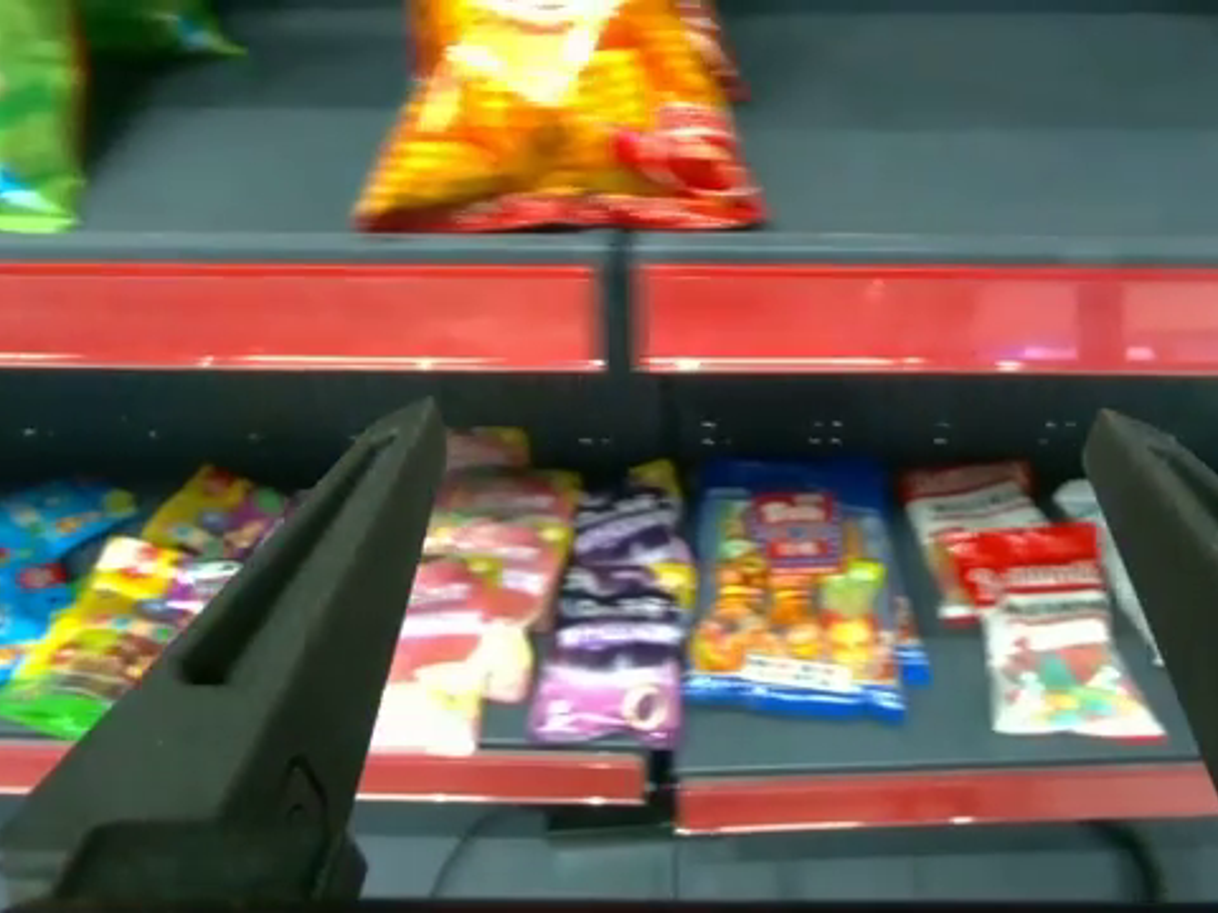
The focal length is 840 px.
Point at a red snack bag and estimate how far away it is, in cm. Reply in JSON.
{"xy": [1028, 569], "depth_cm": 58.7}
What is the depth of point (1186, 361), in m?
0.286
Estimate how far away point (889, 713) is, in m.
0.524
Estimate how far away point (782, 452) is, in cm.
67.7
